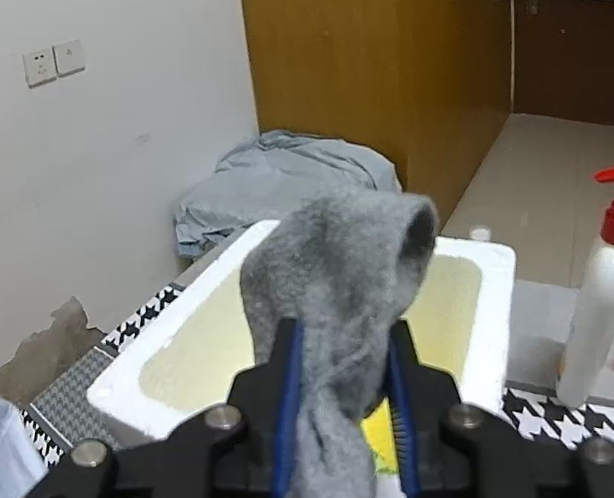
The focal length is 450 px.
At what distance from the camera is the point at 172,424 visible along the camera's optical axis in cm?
16.8

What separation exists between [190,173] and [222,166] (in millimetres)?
135

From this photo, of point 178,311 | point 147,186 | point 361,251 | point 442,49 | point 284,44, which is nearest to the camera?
point 361,251

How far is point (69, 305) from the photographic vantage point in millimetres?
1135

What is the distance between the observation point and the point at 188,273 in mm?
574

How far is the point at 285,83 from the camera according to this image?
1514mm

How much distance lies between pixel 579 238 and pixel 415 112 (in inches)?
41.49

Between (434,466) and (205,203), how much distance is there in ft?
4.332

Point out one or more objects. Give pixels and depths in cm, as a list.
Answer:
- grey sock [341, 304]: 10.7 cm
- foam box [487, 297]: 21.3 cm

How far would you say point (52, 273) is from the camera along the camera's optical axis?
1.073 metres

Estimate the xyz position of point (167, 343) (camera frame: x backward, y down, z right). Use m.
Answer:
(-0.217, 0.048, -0.071)

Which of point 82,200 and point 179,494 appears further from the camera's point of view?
point 82,200

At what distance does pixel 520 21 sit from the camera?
298.2 centimetres

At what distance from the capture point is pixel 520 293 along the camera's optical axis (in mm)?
442

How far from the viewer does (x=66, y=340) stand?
3.708 feet

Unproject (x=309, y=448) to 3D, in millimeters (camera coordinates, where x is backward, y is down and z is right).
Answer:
(-93, 45, 0)

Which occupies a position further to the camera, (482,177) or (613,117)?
(613,117)

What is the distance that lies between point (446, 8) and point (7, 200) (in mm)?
1680
